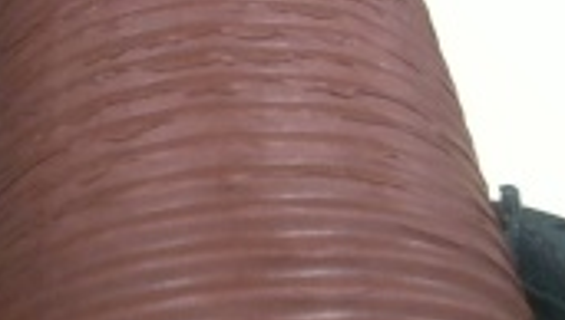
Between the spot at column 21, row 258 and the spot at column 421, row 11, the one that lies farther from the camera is the spot at column 421, row 11.
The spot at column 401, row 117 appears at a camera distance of 7.7 centimetres.
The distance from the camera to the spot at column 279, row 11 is 7.7 centimetres.
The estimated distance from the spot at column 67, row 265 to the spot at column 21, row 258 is 0.7 centimetres.
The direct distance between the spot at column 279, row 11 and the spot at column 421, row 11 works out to 2.5 centimetres.
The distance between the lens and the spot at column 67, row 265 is 6.3 centimetres.
